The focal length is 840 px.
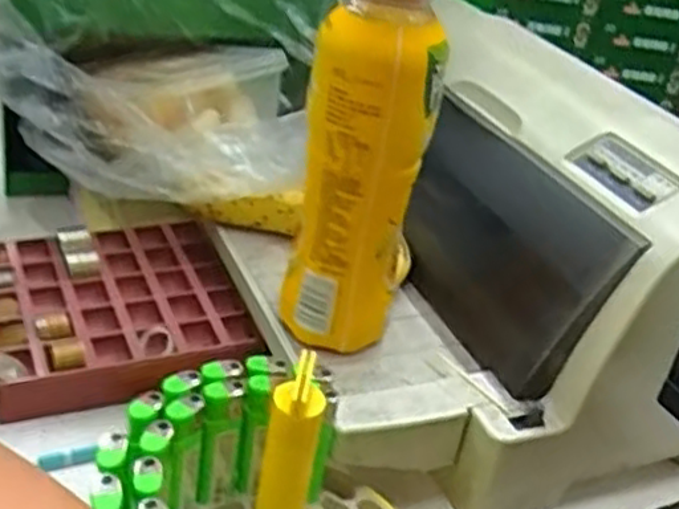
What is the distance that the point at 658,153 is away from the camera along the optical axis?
47.5cm

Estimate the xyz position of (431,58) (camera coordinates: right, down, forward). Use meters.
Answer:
(0.044, -0.093, 0.402)

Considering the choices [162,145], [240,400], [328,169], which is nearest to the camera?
[240,400]

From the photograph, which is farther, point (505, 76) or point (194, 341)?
point (505, 76)

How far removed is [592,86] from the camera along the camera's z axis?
537 millimetres

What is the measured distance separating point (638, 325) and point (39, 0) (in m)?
0.371

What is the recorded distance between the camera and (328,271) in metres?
0.440

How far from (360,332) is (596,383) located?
0.412 feet

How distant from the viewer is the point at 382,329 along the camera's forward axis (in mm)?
472

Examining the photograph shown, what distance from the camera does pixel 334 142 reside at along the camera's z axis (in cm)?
40.6

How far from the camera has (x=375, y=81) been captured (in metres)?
0.388

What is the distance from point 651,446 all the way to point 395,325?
157 mm

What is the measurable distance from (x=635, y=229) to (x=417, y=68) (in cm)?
14.6

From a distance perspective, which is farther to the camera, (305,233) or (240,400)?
(305,233)

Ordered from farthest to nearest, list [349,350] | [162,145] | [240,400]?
[162,145] > [349,350] > [240,400]

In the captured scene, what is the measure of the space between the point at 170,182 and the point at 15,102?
0.101 metres

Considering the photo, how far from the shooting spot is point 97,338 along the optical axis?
474mm

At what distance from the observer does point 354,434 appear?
407 millimetres

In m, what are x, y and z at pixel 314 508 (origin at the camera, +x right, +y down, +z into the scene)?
(-0.012, 0.122, 0.403)

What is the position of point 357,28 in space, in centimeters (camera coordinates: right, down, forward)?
(0.8, -10.4, 38.8)

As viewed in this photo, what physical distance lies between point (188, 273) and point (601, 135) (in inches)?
10.45

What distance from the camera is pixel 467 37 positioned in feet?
1.918
